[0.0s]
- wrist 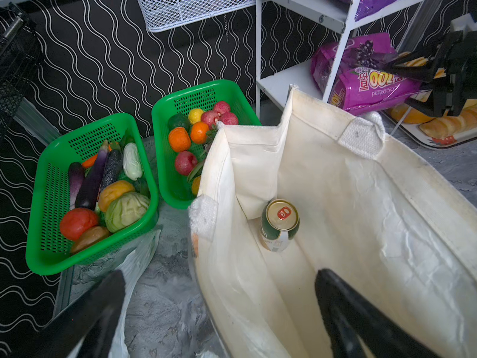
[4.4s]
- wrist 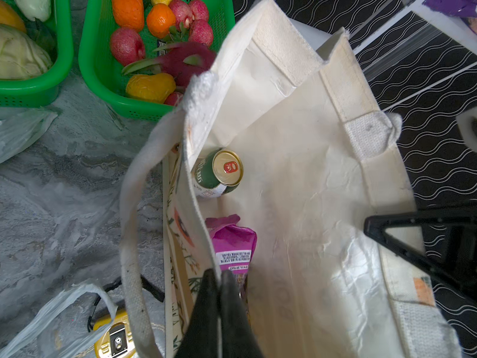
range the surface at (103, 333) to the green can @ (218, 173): 241 mm
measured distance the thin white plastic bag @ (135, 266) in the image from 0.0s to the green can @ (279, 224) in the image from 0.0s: 304 mm
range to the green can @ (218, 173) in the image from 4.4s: 290 mm
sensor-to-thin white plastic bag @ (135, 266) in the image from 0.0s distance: 407 mm
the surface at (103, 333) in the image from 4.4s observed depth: 250 mm
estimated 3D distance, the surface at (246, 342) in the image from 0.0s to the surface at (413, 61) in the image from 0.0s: 438 mm
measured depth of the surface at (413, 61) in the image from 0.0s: 337 mm
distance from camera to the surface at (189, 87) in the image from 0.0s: 593 mm
